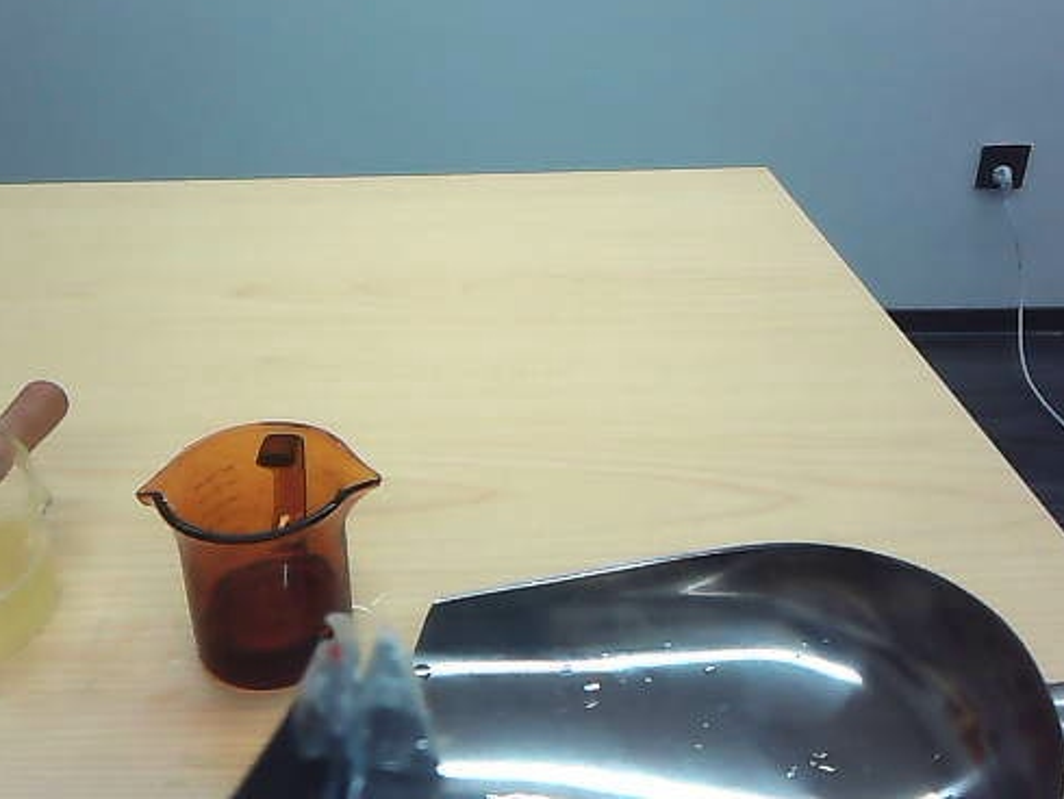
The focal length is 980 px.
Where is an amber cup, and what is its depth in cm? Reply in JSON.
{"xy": [261, 548], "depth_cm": 27.9}
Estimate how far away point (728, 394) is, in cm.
44.8
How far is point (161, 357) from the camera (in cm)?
49.2
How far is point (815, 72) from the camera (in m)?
1.766
